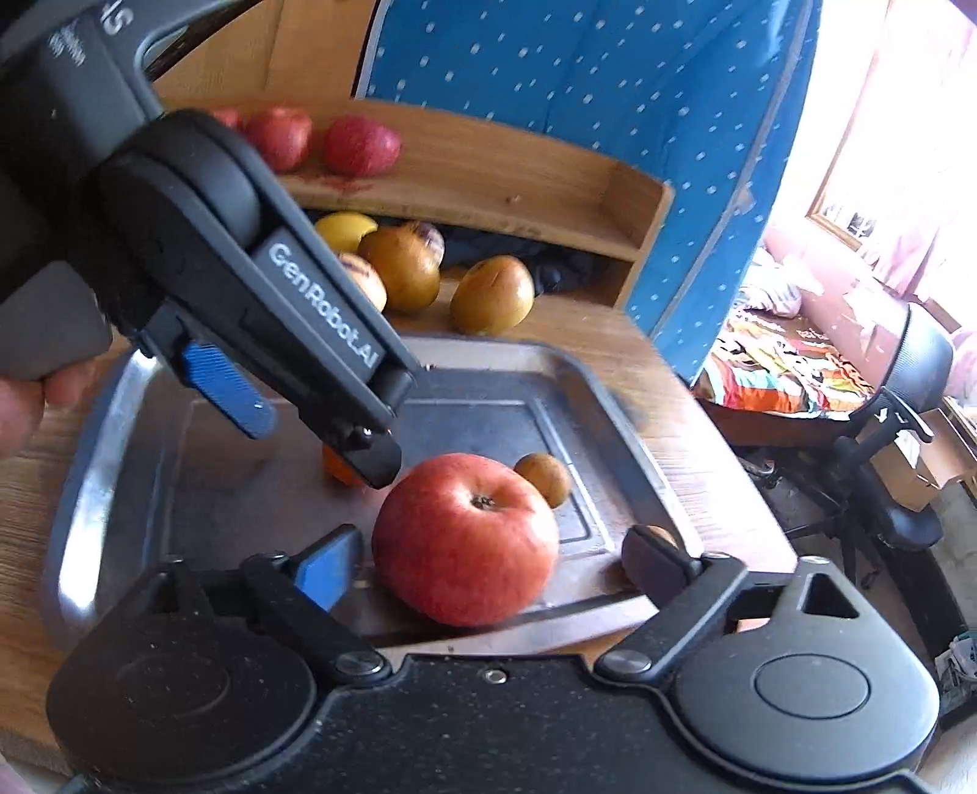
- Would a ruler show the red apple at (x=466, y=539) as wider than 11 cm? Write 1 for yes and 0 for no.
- 0
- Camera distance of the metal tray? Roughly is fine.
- About 17 cm.
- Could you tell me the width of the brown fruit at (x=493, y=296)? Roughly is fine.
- About 6 cm.
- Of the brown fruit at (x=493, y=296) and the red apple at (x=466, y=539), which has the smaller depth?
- The red apple.
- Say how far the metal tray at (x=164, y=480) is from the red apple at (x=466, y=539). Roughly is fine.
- About 15 cm.
